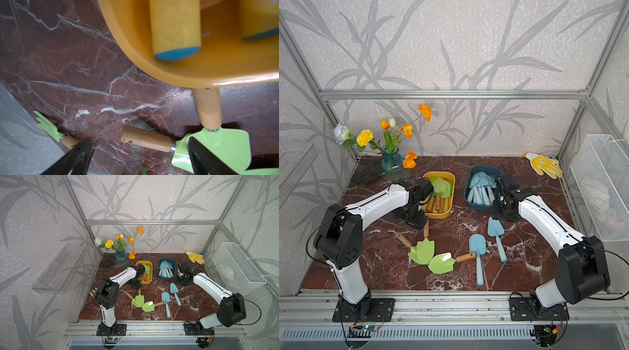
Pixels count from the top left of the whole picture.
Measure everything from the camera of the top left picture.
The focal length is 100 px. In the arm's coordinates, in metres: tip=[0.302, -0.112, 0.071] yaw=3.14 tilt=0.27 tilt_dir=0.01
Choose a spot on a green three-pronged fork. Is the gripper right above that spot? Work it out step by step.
Green three-pronged fork: at (48, 126)
Where the gripper would land: (150, 103)
Gap right in the image ≈ -0.276 m
Gap up in the image ≈ -0.121 m
Image right, in the arm's axes = (cos(yaw), sin(yaw)) = (cos(3.14), sin(3.14)) = (-1.000, 0.002)
Image up, in the arm's axes = (-sin(yaw), cos(yaw)) = (-0.002, -1.000)
Move = gap right · image right + gap up · image up = -0.276 · (-1.000, 0.002) + (-0.121) · (-0.002, -1.000) = (0.276, 0.120) m
New position = tip + move = (0.302, -0.112) + (0.276, 0.120) = (0.578, 0.008) m
Distance to move = √(0.276² + 0.120²) = 0.301 m
Lined up (within 0.02 m)? 0.301 ≥ 0.02, so no
